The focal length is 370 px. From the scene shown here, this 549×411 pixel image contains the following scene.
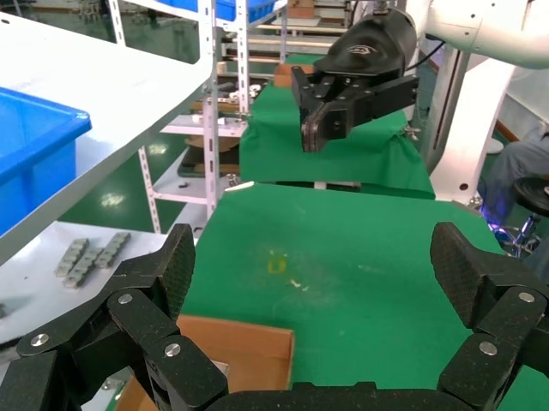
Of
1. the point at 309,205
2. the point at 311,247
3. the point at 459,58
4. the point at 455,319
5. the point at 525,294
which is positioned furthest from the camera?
the point at 459,58

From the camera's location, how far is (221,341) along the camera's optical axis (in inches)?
20.11

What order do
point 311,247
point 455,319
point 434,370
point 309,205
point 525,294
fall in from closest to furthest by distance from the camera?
point 525,294, point 434,370, point 455,319, point 311,247, point 309,205

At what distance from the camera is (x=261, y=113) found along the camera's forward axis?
1380 mm

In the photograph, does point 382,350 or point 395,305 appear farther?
point 395,305

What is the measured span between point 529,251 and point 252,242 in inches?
72.09

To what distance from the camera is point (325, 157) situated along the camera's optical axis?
1.396m

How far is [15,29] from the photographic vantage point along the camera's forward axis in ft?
2.235

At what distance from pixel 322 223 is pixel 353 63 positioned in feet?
1.596

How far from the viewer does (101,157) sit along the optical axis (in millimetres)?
399

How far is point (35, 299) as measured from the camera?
2.461ft

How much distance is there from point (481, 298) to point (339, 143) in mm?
1267

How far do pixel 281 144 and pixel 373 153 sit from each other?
0.338m

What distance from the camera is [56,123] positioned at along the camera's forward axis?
0.352m

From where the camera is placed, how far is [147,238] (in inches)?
36.26

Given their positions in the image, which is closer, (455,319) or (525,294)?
(525,294)

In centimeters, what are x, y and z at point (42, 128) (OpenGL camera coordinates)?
(-21.9, 7.3, -35.7)

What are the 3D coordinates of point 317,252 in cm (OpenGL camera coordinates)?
(8.2, -8.8, -70.1)

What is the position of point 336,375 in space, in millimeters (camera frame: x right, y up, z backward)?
(83, -228, -493)

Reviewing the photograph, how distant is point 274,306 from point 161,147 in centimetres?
264.7

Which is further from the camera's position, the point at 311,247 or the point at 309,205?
the point at 309,205

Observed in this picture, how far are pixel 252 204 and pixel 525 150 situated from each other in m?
1.719

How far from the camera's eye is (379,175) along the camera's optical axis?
1.408 m
